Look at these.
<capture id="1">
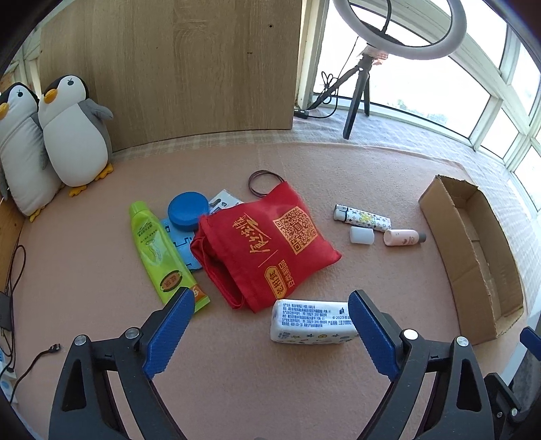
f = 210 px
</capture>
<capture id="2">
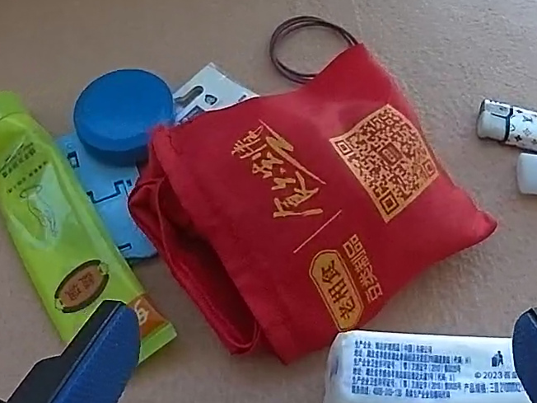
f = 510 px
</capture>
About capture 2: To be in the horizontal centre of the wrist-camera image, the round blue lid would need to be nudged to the right.
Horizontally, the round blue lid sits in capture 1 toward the left.
